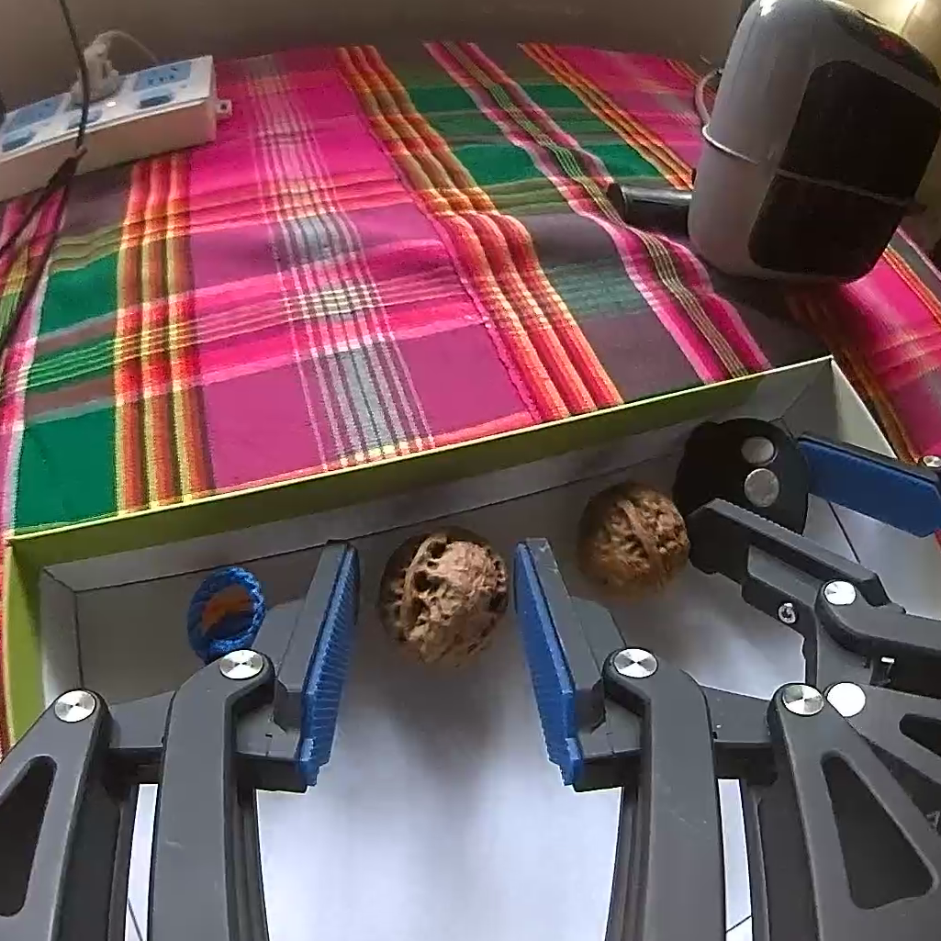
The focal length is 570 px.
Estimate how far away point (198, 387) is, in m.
0.17
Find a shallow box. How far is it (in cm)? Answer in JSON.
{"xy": [344, 491], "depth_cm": 12.2}
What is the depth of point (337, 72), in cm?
31.0
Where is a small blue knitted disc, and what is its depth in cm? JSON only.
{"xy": [225, 608], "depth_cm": 11.4}
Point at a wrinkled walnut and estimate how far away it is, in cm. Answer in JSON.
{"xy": [442, 597], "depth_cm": 11.2}
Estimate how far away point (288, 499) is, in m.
0.12
